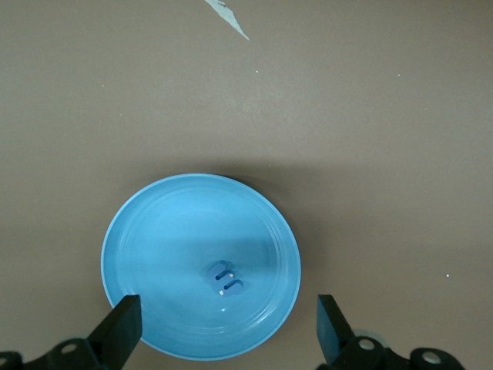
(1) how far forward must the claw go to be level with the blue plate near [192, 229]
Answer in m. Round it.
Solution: Approx. 0.14 metres.
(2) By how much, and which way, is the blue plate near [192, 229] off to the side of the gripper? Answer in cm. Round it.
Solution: About 5 centimetres left, I think.
